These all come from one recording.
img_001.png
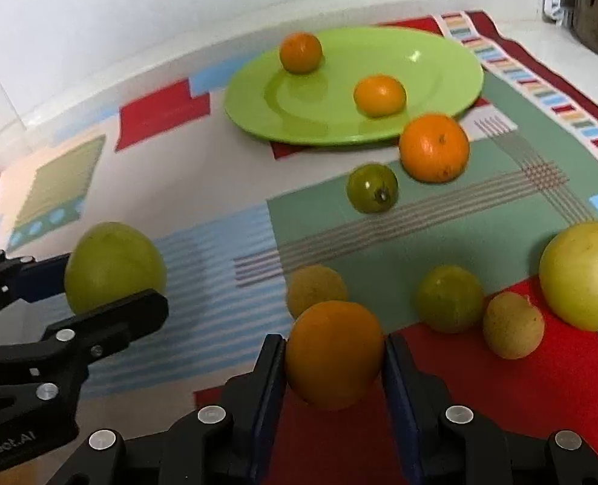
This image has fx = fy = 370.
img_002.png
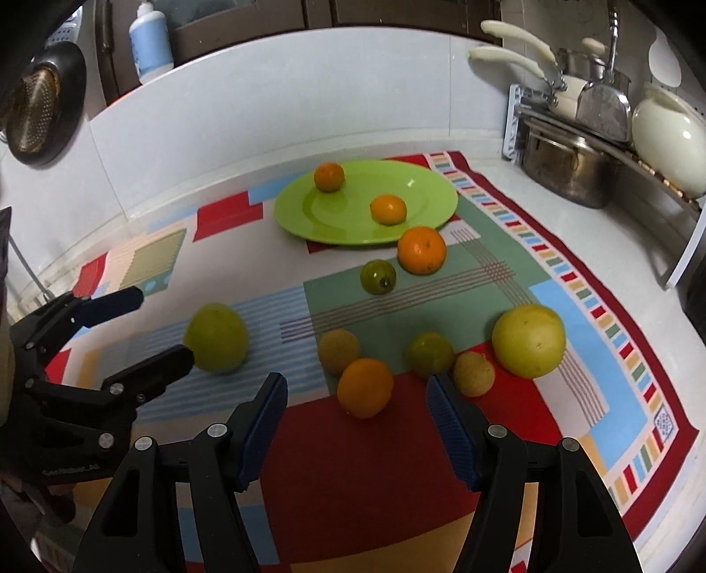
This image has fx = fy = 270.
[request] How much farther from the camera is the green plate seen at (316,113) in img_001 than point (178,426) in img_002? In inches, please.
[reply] 5.0 inches
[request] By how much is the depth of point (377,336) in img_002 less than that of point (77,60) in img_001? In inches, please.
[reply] 5.7 inches
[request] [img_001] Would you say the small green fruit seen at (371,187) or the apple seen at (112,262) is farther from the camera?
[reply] the small green fruit
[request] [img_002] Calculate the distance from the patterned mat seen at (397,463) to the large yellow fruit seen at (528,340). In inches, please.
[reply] 4.1 inches
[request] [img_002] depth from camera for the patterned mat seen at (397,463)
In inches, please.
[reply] 5.3 inches
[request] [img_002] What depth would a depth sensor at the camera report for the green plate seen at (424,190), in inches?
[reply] 12.6 inches
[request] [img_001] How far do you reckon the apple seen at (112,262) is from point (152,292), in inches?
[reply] 0.9 inches
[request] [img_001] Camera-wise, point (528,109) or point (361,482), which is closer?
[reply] point (361,482)
